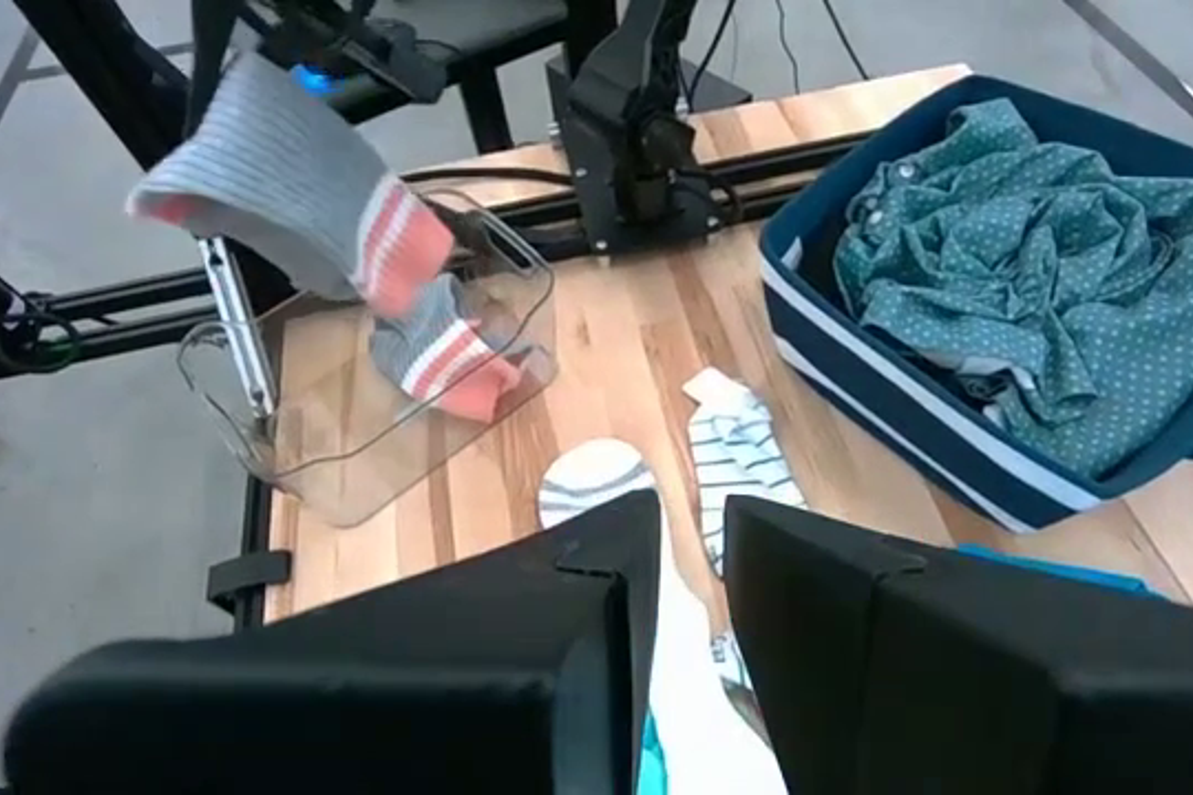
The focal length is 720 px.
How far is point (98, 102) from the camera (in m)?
0.49
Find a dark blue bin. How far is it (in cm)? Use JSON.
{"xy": [999, 475], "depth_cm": 44.8}
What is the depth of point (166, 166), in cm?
34.5
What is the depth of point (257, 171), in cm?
35.8
